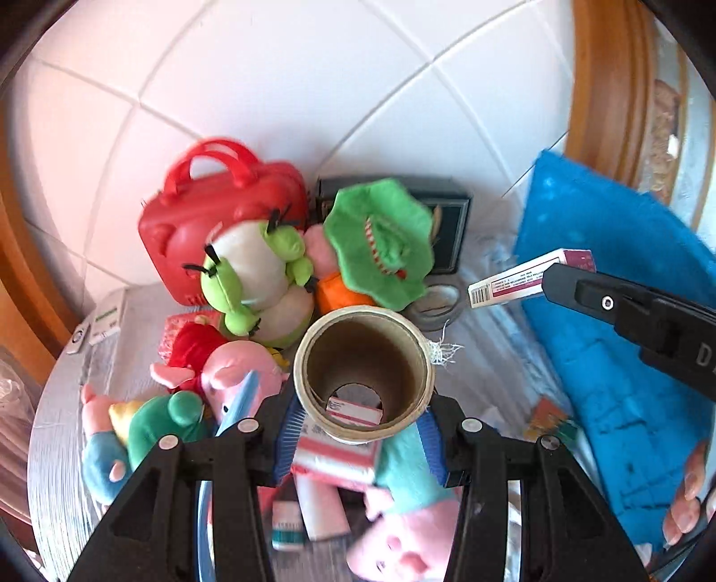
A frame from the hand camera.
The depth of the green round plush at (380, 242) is 42.1 centimetres.
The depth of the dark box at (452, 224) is 48.2 centimetres.
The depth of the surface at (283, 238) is 34.0 centimetres.
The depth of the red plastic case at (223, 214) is 34.2 centimetres.
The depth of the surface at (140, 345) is 41.5 centimetres.
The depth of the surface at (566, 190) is 25.1 centimetres.
